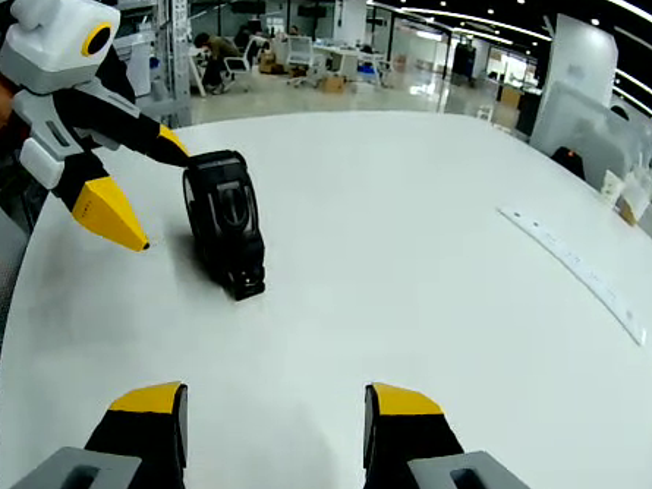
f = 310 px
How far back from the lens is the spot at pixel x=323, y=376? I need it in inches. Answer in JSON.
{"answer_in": 7.2}
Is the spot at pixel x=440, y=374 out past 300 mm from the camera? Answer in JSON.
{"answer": false}
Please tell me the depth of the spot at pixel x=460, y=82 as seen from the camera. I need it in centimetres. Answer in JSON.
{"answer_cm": 491.6}
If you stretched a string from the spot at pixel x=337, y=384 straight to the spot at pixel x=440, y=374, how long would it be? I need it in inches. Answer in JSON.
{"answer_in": 2.9}
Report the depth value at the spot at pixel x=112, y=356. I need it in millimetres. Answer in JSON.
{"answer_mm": 162}
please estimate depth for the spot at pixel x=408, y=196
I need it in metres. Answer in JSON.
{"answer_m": 0.381}
